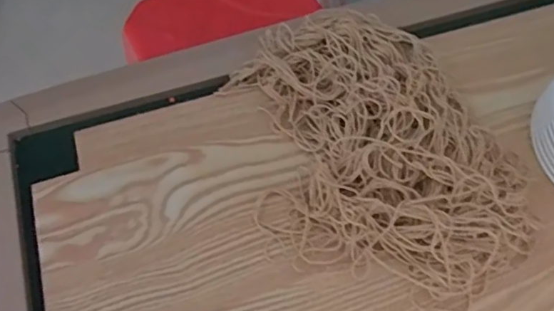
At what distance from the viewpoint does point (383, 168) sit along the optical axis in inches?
17.20

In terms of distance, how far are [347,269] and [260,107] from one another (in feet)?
0.553

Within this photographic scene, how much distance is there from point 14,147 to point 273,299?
27.3 cm

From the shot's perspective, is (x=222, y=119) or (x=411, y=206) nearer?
(x=411, y=206)

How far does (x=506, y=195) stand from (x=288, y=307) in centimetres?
19.2

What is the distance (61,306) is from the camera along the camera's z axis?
16.55 inches

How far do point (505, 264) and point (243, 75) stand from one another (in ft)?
0.926

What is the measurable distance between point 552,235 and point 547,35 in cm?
21.1

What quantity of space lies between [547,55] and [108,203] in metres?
0.436

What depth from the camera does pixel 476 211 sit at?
1.345 ft

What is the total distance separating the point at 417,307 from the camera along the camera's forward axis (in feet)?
1.373

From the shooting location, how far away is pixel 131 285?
43.0cm

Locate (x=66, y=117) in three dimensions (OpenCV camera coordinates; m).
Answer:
(-0.196, -0.036, 0.507)

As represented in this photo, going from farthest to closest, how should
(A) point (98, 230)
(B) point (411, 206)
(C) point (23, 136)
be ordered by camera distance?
(C) point (23, 136) → (A) point (98, 230) → (B) point (411, 206)

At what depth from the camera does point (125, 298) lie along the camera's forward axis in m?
0.426

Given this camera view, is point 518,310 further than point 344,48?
No

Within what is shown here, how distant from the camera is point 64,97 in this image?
518mm

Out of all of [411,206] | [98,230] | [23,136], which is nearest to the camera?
[411,206]

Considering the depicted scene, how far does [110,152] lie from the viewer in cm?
48.4

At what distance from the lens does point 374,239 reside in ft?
1.369

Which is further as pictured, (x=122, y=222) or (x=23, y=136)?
(x=23, y=136)

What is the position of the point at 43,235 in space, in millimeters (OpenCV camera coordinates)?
(-190, 65, 450)

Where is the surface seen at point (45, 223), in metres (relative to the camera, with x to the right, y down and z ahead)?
(-0.191, 0.056, 0.455)
